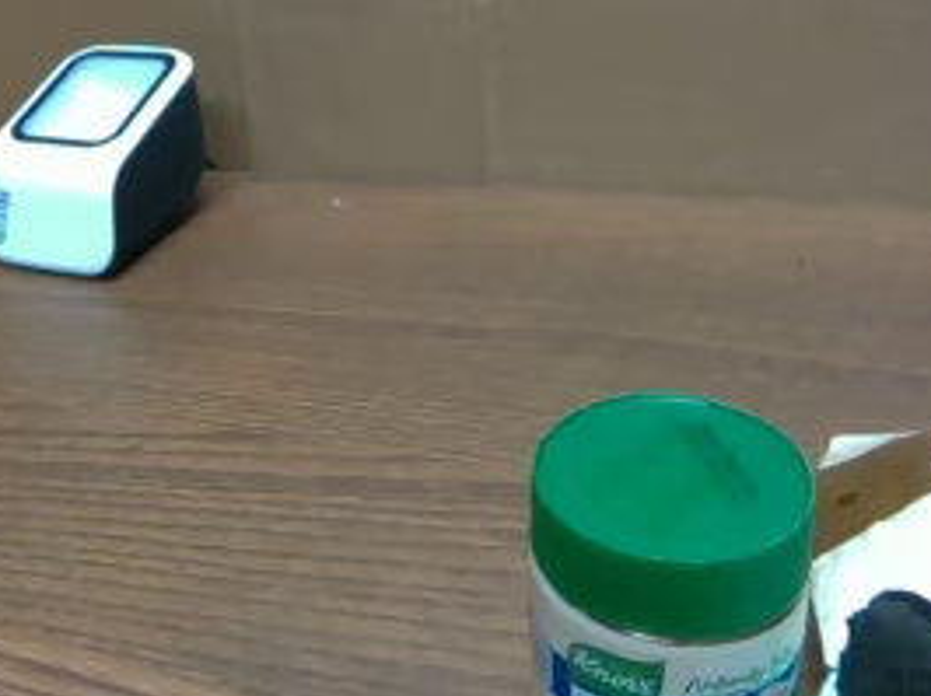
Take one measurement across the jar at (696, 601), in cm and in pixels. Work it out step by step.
Actual span ≈ 6.1 cm
Opposite edges: (533, 601), (803, 601)
Span in pixels = 803 - 533 = 270 px
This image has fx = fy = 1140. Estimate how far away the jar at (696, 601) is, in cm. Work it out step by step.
Distance from the camera = focal length · actual span / span in pixels = 1140 · 6.1 / 270 = 25.8 cm
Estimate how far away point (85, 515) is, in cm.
41.3
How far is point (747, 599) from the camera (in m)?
0.248
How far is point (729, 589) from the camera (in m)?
0.246
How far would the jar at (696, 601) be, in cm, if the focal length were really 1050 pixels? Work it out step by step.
Distance from the camera = focal length · actual span / span in pixels = 1050 · 6.1 / 270 = 23.7 cm
